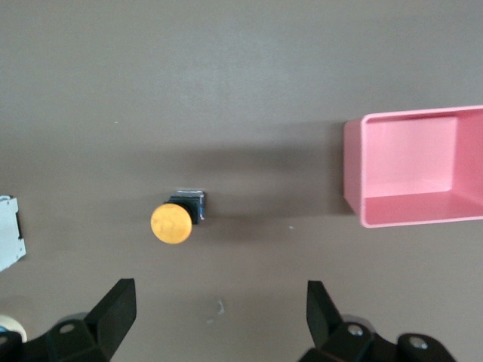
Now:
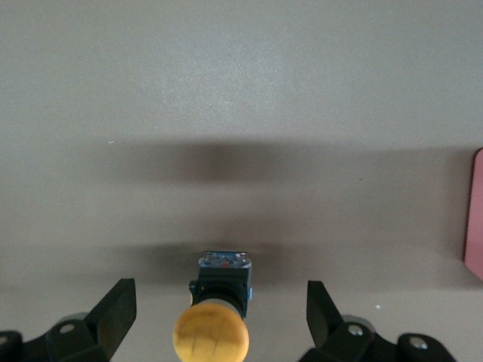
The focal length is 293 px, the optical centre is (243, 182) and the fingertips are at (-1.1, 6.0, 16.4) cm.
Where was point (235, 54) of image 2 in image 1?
[189, 67]
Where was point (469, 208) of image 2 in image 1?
[343, 161]
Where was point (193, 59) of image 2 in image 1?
[164, 71]
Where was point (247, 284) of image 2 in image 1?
[198, 204]
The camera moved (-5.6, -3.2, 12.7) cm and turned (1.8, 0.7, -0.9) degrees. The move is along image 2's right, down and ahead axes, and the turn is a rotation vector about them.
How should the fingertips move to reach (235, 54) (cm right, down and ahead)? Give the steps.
In image 1: (189, 67)
Lens distortion: small
Without the rotation = (189, 67) rotated by (-1.8, -0.7, 0.9) degrees = (188, 76)
Disparity in x = 188 − 235 = -47 px
Pixels from centre = 188 − 243 = -55 px
Depth = (focal length × move right − pixels from centre × move ahead) / disparity = (293 × (-5.6) − (-55) × 12.7) / (-47) = (-1640.8 − (-698.5)) / (-47) = -942.3 / (-47) = 20.0 cm
Right of the camera = (x − centre x) × depth / focal length = (235 − 243) × 20.0 / 293 = -0.5 cm
Down from the camera = (y − centre y) × depth / focal length = (54 − 182) × 20.0 / 293 = -8.7 cm
Offset = (right, down, depth) − fingertips = (-0.5, -8.7, 20.0) − (-1.1, 6.0, 16.4) = (0.6, -14.7, 3.6) cm
Would closing now pinch that exact spot? no
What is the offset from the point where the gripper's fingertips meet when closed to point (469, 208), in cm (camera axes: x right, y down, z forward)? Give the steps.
In image 1: (343, 161)
Lens distortion: small
Without the rotation = (343, 161) rotated by (-1.8, -0.7, 0.9) degrees = (339, 172)
Disparity in x = 339 − 469 = -130 px
Pixels from centre = 339 − 243 = 96 px
Depth = (focal length × move right − pixels from centre × move ahead) / disparity = (293 × (-5.6) − 96 × 12.7) / (-130) = (-1640.8 − 1219.2) / (-130) = -2860 / (-130) = 22.0 cm
Right of the camera ≈ 17.2 cm
Down from the camera ≈ 2.0 cm
Offset = (right, down, depth) − fingertips = (17.2, 2.0, 22.0) − (-1.1, 6.0, 16.4) = (18.3, -4.0, 5.6) cm
Would closing now pinch that exact spot? no
